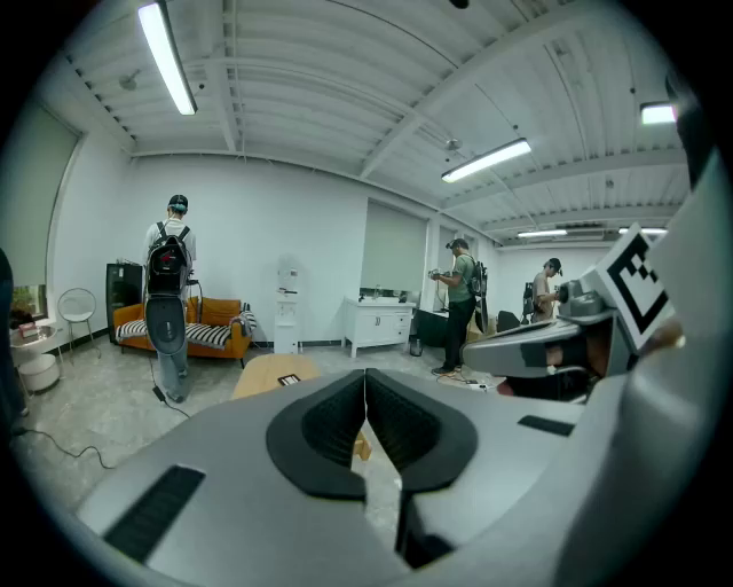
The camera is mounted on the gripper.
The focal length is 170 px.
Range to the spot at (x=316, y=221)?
roughly 239 cm
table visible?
yes
